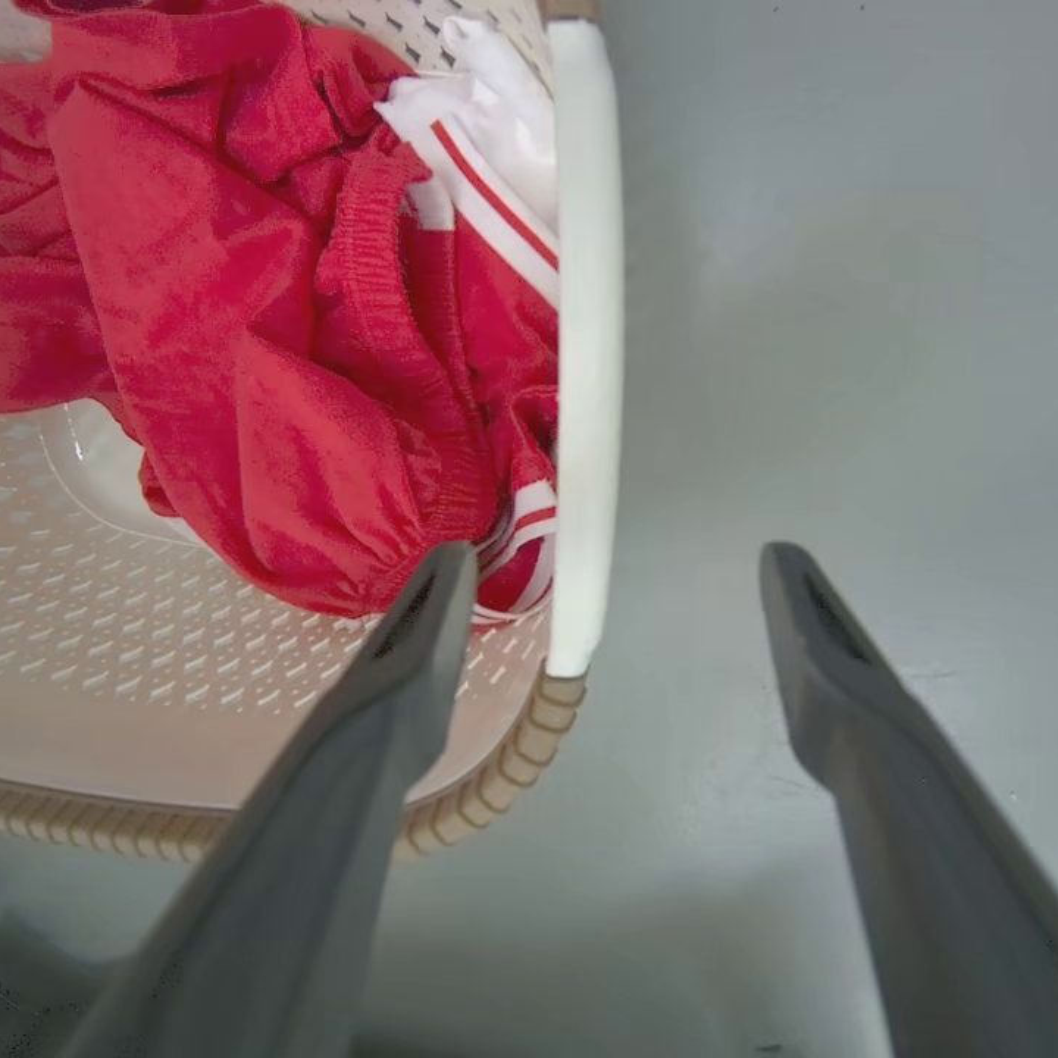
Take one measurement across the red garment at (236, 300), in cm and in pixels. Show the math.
Real size ~ 17.3 cm
Edges: (145, 449), (390, 53)
Size in the image = sqrt((390 - 145)**2 + (449 - 53)**2) = 466 px
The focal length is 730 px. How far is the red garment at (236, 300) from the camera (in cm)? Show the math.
Depth = focal length * real size / size in the image = 730 * 17.3 / 466 = 27.1 cm
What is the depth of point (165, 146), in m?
0.256
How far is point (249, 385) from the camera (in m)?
0.235
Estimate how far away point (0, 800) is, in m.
0.195
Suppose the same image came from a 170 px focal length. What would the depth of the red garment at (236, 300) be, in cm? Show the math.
Depth = focal length * real size / size in the image = 170 * 17.3 / 466 = 6.3 cm
